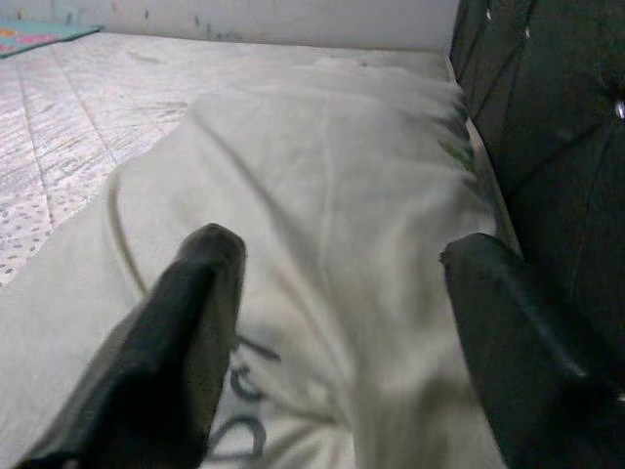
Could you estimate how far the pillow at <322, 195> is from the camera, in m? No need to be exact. Approximately 0.24 metres.
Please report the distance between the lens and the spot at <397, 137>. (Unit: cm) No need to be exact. It's 31 centimetres away.
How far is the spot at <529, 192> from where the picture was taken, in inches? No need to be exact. The spot at <529, 192> sits about 18 inches away.
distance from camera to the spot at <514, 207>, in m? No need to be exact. About 0.49 metres from the camera.
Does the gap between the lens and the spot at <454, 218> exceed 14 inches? no
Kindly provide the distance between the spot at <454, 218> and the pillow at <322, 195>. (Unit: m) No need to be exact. Approximately 0.08 metres.
